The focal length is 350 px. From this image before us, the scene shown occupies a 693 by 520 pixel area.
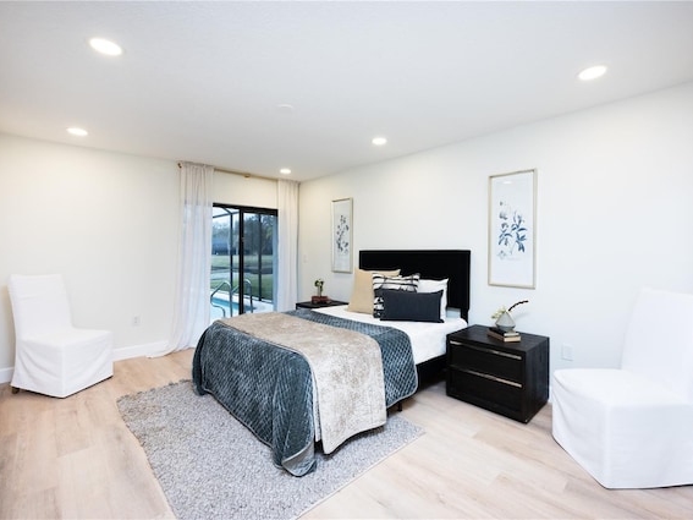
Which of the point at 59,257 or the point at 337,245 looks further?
the point at 337,245

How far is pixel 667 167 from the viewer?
7.66 feet

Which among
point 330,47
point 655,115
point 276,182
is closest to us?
point 330,47

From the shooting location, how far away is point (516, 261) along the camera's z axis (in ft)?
10.2

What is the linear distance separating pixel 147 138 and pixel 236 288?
2.35 m

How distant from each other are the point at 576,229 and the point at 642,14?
1515 mm

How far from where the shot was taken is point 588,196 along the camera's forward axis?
2.68m

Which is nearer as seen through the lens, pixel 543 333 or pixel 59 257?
pixel 543 333

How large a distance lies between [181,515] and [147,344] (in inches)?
123

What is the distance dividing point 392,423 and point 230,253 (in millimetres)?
3545

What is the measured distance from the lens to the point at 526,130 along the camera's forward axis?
305 cm

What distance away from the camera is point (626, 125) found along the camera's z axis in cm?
251

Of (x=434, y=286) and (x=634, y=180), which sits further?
(x=434, y=286)

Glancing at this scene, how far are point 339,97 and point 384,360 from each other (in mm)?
1971

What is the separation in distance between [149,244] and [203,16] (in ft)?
10.8

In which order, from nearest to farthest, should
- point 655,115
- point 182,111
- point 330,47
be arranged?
1. point 330,47
2. point 655,115
3. point 182,111

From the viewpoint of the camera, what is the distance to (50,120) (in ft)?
10.2

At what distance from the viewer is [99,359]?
11.2 feet

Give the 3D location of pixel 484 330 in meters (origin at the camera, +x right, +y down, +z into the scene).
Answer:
(1.26, 0.64, 3.12)

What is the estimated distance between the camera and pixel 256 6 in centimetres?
167

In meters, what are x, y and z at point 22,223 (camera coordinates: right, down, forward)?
(-3.22, -0.37, 3.60)

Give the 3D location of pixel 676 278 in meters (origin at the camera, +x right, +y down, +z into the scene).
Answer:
(2.26, 0.13, 2.30)

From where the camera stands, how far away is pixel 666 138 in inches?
92.2
